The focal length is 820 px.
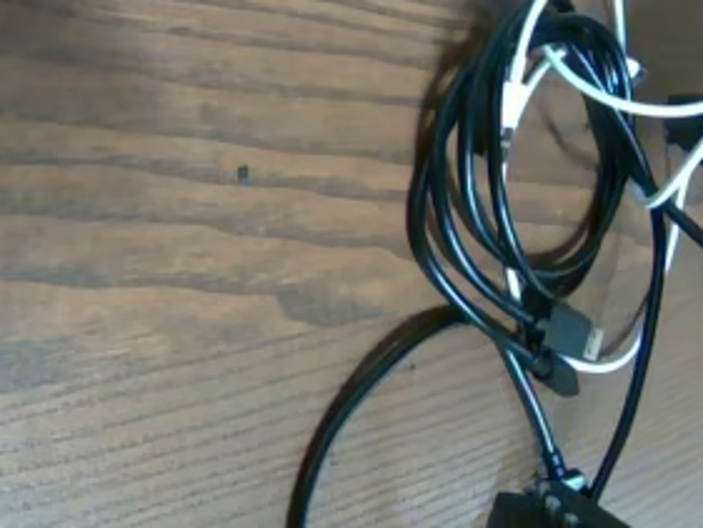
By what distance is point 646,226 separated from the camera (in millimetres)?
345

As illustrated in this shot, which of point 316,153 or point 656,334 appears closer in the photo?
point 316,153

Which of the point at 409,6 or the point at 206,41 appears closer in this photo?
the point at 206,41

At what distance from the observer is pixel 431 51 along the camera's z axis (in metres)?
0.252

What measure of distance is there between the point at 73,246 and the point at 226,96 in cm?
5.6

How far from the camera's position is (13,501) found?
0.531 feet

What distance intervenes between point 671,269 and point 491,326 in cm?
13.2

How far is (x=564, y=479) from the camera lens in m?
0.302

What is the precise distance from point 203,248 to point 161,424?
0.140 ft

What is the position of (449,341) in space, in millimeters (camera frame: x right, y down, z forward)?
(29, 24, 260)

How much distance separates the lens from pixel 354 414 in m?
0.231

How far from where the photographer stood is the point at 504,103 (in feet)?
0.830

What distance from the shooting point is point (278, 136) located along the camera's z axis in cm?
21.1

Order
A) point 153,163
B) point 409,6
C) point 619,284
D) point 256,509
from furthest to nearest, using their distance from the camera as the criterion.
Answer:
point 619,284, point 409,6, point 256,509, point 153,163

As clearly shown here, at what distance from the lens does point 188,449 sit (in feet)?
0.632

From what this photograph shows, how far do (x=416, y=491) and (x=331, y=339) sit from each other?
0.059 meters

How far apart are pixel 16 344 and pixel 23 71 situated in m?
0.057

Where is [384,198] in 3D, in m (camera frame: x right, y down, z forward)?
(0.008, -0.019, 0.239)

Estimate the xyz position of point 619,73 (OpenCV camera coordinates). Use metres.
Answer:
(0.090, -0.066, 0.295)

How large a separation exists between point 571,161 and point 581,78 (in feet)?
0.113

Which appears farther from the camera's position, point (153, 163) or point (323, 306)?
point (323, 306)

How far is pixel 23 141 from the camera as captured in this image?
0.530 ft

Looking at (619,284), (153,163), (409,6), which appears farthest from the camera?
(619,284)
